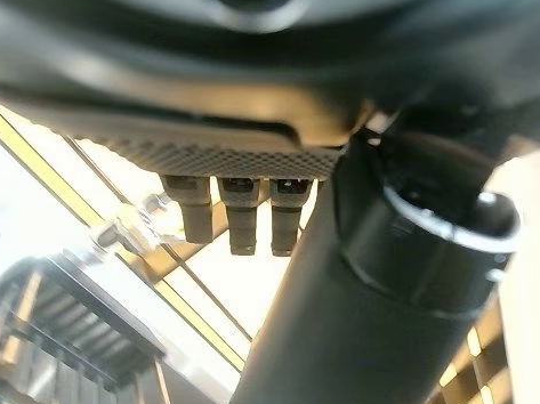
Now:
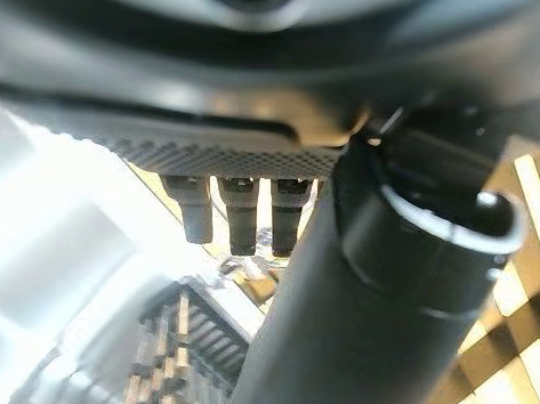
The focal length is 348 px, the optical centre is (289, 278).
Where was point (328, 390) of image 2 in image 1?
on the gripper
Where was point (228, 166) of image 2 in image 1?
on the gripper
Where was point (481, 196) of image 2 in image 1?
on the gripper
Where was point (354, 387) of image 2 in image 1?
on the gripper
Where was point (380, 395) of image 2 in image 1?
on the gripper
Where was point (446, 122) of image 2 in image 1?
on the gripper
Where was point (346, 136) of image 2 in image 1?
on the gripper
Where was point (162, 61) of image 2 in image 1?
on the gripper
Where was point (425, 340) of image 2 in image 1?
on the gripper
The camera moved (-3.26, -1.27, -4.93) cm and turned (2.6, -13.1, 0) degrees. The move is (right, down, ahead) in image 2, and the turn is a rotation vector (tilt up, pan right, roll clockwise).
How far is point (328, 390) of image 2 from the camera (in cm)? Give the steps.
Match in image 1: it moves with the camera, so can't triangulate
Depth ≈ 6.5 cm
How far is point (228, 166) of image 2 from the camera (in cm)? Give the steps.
Match in image 1: it moves with the camera, so can't triangulate
Depth ≈ 7.3 cm
